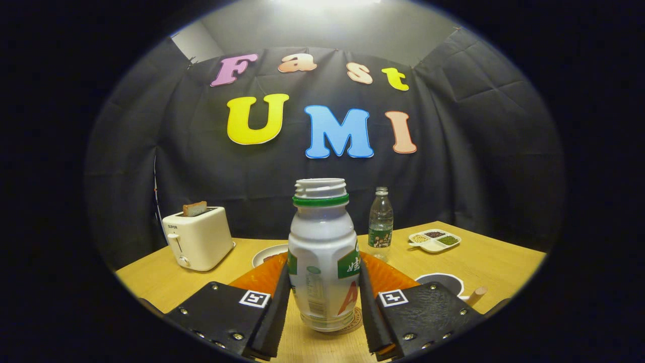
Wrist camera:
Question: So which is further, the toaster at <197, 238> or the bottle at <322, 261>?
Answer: the toaster

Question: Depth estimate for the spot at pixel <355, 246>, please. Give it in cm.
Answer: 10.6 centimetres

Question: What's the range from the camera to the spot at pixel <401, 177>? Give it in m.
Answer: 0.780 metres

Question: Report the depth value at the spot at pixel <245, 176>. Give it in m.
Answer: 0.627 metres

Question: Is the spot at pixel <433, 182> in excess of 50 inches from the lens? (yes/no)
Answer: no

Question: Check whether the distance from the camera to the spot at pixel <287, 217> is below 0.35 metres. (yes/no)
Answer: no

